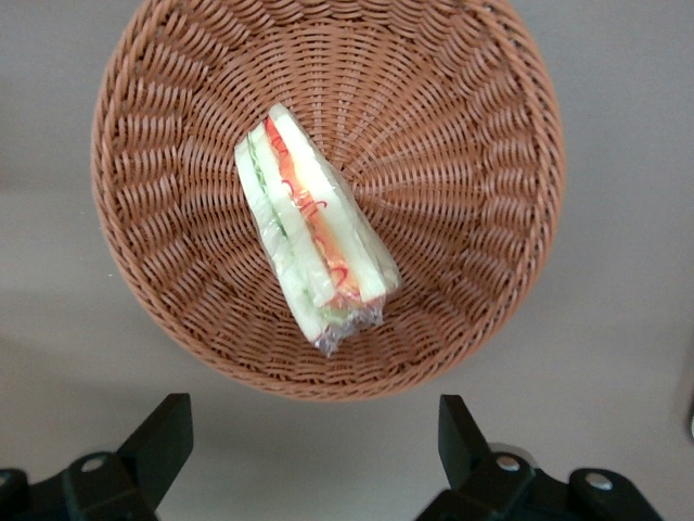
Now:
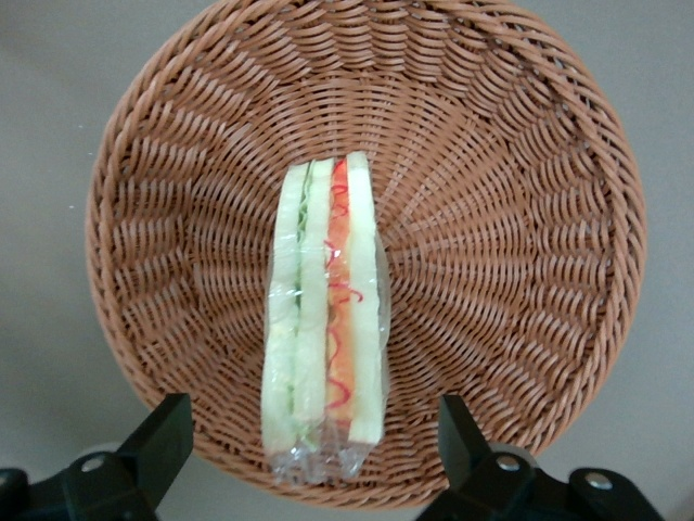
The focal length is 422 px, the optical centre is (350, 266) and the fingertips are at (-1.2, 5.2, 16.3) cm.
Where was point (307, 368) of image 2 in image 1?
[310, 270]
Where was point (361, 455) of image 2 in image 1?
[378, 306]
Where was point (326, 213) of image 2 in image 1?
[274, 162]
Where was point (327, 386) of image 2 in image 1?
[330, 274]
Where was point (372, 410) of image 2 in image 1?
[369, 272]
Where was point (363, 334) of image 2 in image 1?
[338, 226]
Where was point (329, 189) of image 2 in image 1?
[269, 145]
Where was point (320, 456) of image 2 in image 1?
[346, 321]
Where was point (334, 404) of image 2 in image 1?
[340, 282]
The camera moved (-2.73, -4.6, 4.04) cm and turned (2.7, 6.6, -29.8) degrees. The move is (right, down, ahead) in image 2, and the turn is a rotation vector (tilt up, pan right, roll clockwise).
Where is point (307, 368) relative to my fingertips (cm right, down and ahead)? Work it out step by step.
Match in image 1: (310, 270)
Lens distortion: small
With the camera's turn undone = (310, 270) rotated by (-2.7, -6.6, 29.8) degrees = (261, 256)
Parallax in y = 256 − 368 = -112 px
Pixels from centre = 256 − 266 = -10 px
Depth = (focal length × move down − pixels from centre × move ahead) ÷ parallax = (422 × (-4.6) − (-10) × 4.04) ÷ (-112) = (-1941.2 − (-40.4)) ÷ (-112) = -1900.8 ÷ (-112) = 17.0 cm
Right of the camera = (x − centre x) × depth ÷ focal length = (307 − 350) × 17.0 ÷ 422 = -1.7 cm
Down from the camera = (y − centre y) × depth ÷ focal length = (368 − 266) × 17.0 ÷ 422 = 4.1 cm
From the fingertips = (right, down, depth) − fingertips = (-1.7, 4.1, 17.0) − (-1.2, 5.2, 16.3) = (-0.5, -1.1, 0.7) cm
Is that point where the fingertips would close? maybe
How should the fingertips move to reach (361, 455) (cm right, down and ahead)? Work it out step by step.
Match in image 1: (378, 306)
Lens distortion: small
With the camera's turn undone = (378, 306) rotated by (-2.7, -6.6, 29.8) degrees = (303, 322)
Parallax in y = 322 − 455 = -133 px
Pixels from centre = 322 − 266 = 56 px
Depth = (focal length × move down − pixels from centre × move ahead) ÷ parallax = (422 × (-4.6) − 56 × 4.04) ÷ (-133) = (-1941.2 − 226.24) ÷ (-133) = -2167.44 ÷ (-133) = 16.3 cm
Right of the camera = (x − centre x) × depth ÷ focal length = (361 − 350) × 16.3 ÷ 422 = 0.4 cm
Down from the camera = (y − centre y) × depth ÷ focal length = (455 − 266) × 16.3 ÷ 422 = 7.3 cm
From the fingertips = (right, down, depth) − fingertips = (0.4, 7.3, 16.3) − (-1.2, 5.2, 16.3) = (1.6, 2.1, 0.0) cm
Is that point where the fingertips would close? no
